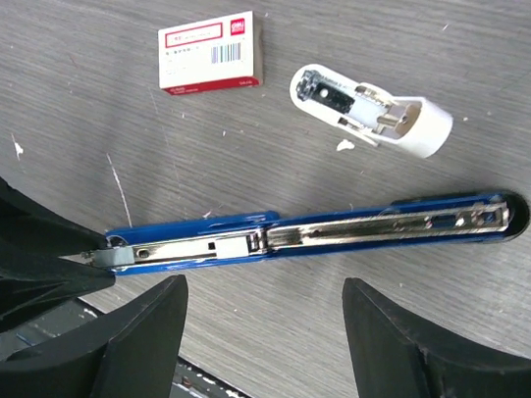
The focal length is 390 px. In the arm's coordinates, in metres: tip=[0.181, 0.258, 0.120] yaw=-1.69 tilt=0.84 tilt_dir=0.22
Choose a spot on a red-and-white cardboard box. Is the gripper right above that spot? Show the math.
Red-and-white cardboard box: pixel (212, 54)
Where the gripper would land: (317, 255)
Error right in the image ≈ -0.067 m
Error up in the image ≈ 0.124 m
Image right, in the arm's axes = (cos(yaw), sin(yaw)) = (cos(-1.69), sin(-1.69)) = (-0.119, -0.993)
Image up, in the arm's axes = (-sin(yaw), cos(yaw)) = (0.993, -0.119)
Move = error right × image right + error up × image up = -0.067 × (-0.119, -0.993) + 0.124 × (0.993, -0.119) = (0.131, 0.052) m
New position = tip + move = (0.181, 0.258) + (0.131, 0.052) = (0.312, 0.310) m
Length of the move = √(0.131² + 0.052²) = 0.141 m
Lined up (within 0.02 m)? 0.141 ≥ 0.02, so no
